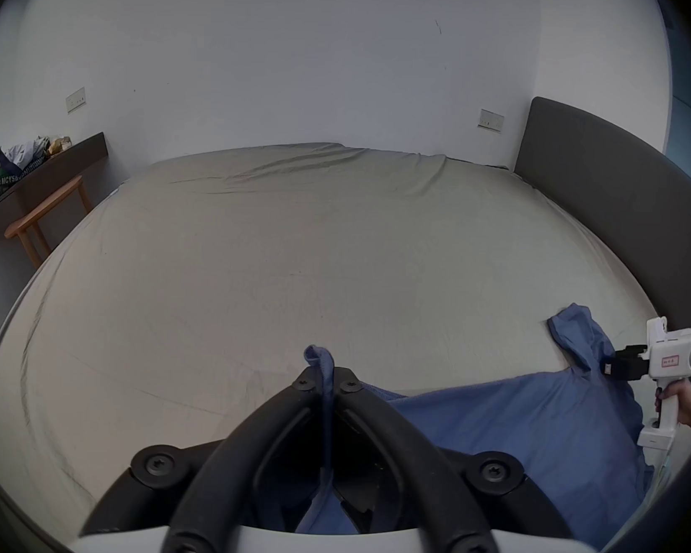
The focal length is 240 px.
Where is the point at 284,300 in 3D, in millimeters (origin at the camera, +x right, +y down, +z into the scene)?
(-86, 35, 330)

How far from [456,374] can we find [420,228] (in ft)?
1.08

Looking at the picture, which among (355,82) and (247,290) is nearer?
(247,290)

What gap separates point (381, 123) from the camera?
924 mm

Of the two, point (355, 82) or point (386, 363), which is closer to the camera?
point (386, 363)

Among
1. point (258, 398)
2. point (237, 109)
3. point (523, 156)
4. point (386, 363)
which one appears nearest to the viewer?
point (258, 398)

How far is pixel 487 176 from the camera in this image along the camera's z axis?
36.47 inches

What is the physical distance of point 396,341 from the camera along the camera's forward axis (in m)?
0.30

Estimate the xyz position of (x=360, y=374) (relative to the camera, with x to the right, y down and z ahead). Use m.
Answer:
(0.018, 0.114, 0.262)

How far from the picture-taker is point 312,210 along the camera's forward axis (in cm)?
52.1

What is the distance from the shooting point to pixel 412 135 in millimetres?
977

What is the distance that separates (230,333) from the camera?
0.28m

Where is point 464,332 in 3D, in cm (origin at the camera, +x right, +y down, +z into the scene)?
(17.1, 8.1, 31.4)

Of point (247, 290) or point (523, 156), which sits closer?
point (247, 290)

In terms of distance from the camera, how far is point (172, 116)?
2.306ft

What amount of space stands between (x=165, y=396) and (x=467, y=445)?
33.6cm

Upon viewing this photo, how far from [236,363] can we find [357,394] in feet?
0.73

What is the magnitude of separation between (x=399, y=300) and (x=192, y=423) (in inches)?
12.39

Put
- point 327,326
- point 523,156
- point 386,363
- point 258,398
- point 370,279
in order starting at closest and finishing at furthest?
point 258,398, point 386,363, point 327,326, point 370,279, point 523,156

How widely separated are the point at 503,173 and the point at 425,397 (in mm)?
1341

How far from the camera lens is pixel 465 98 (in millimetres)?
853

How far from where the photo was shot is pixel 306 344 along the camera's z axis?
0.934ft

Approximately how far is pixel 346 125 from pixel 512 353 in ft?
3.35
